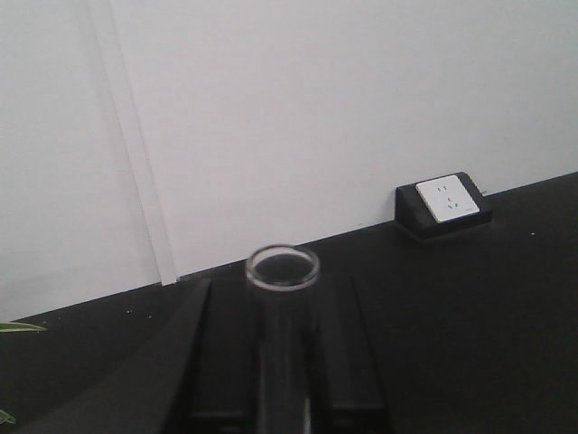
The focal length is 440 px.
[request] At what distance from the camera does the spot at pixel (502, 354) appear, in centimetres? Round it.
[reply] Its depth is about 54 centimetres.
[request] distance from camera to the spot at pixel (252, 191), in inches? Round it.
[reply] The spot at pixel (252, 191) sits about 29 inches away.
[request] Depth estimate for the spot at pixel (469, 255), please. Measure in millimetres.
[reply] 726 millimetres, roughly.
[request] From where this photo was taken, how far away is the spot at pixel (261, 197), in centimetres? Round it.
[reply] The spot at pixel (261, 197) sits about 75 centimetres away.
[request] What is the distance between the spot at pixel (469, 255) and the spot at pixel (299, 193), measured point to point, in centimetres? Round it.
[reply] roughly 29 centimetres
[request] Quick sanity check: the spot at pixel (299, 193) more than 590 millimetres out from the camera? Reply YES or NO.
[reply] YES
